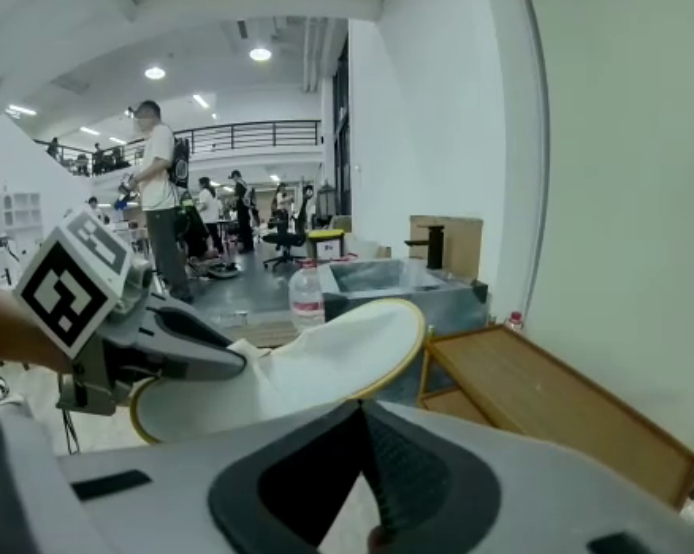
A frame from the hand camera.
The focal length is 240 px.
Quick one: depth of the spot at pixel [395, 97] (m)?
1.35

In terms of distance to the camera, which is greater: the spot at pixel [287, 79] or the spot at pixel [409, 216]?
spot at pixel [287, 79]

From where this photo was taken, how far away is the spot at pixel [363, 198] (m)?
2.41

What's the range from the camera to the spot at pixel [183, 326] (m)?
0.21

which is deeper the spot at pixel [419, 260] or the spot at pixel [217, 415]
spot at pixel [419, 260]

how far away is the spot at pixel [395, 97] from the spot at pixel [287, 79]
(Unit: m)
6.39

